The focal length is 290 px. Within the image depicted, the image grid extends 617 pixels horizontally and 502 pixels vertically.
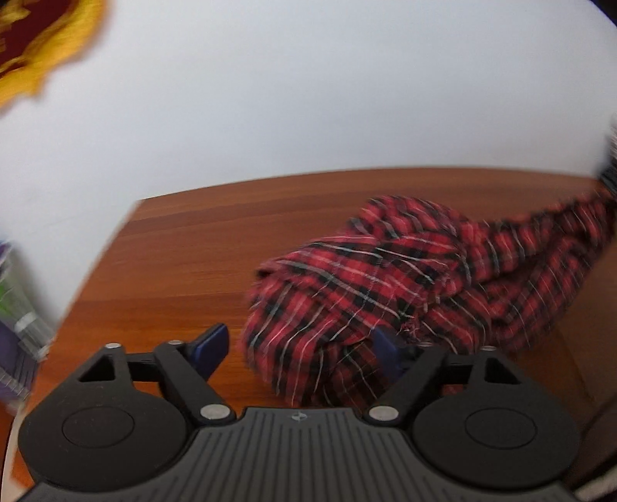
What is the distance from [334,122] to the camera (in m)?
0.503

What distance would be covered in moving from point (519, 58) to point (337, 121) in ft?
1.480

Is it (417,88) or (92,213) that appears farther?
(92,213)

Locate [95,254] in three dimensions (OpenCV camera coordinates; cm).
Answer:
(-60.7, -0.8, 65.5)

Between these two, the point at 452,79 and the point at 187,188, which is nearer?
the point at 452,79

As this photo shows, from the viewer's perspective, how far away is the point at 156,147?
50.1 centimetres

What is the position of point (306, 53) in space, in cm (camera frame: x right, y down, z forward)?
(-0.6, -36.0, 42.2)

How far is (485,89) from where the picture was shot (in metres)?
0.440

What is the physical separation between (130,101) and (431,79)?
0.586 meters

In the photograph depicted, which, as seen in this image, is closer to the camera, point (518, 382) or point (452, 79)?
point (518, 382)

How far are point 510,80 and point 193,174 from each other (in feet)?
2.338

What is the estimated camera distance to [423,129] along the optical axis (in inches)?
20.00

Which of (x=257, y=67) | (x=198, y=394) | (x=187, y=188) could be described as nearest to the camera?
(x=198, y=394)

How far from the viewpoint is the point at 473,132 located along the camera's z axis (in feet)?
1.650

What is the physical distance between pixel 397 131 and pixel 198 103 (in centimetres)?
38.9

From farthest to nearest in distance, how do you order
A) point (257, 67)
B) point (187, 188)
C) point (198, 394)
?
point (187, 188) > point (257, 67) > point (198, 394)

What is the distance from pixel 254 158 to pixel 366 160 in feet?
0.727

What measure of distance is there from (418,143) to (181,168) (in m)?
0.487

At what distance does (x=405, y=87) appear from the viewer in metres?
0.456

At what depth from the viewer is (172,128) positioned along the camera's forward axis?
0.482 meters

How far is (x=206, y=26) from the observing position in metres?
0.367

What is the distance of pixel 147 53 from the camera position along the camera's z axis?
14.80 inches

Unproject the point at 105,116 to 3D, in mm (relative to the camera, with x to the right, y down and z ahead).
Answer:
(-421, -288, 431)
